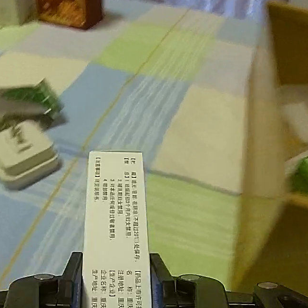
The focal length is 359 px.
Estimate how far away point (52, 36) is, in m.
0.556
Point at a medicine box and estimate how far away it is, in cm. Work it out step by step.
Position in the image: (117, 218)
Endpoints: (83, 255), (149, 255)
Apparent size = 149 - 83 = 66 px
Actual size ≈ 2.4 cm
Distance = focal length × actual size / apparent size = 359 × 2.4 / 66 = 13.1 cm
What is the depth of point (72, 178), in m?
0.343
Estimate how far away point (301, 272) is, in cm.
19.1
